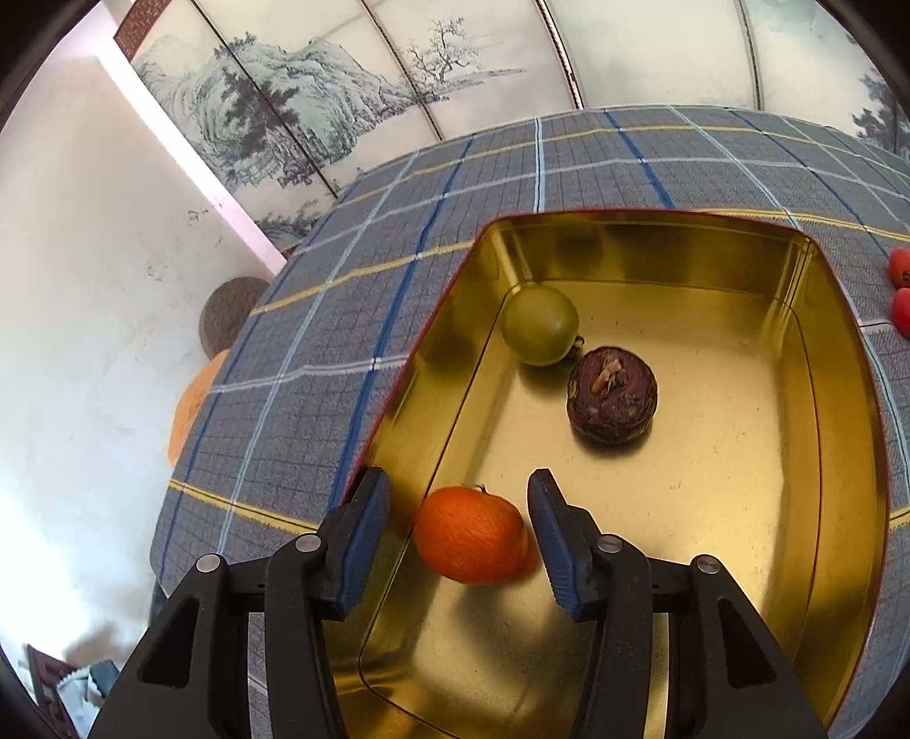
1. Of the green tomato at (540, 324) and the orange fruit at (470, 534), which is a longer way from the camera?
The green tomato.
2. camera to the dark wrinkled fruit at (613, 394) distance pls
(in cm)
12.2 cm.
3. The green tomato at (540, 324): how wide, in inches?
1.4 in.
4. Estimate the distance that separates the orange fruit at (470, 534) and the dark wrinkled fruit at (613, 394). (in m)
0.072 m.
